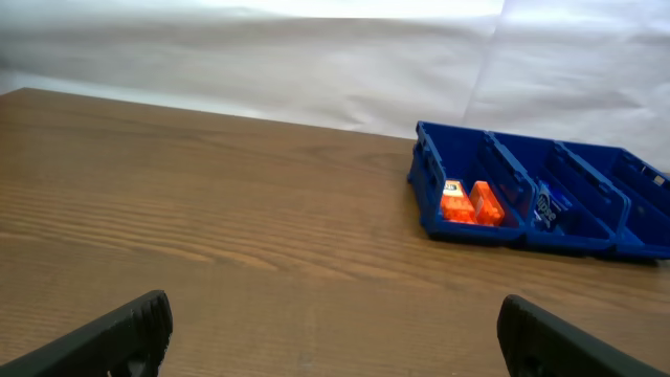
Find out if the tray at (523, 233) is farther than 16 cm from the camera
yes
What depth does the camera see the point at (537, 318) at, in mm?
77 mm.
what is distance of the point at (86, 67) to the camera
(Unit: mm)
Looks like 572 mm.
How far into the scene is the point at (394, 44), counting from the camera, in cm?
I'd estimate 51.7 cm.
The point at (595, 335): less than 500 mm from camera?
yes
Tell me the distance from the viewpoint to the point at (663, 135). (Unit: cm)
About 57.4 cm from the camera.
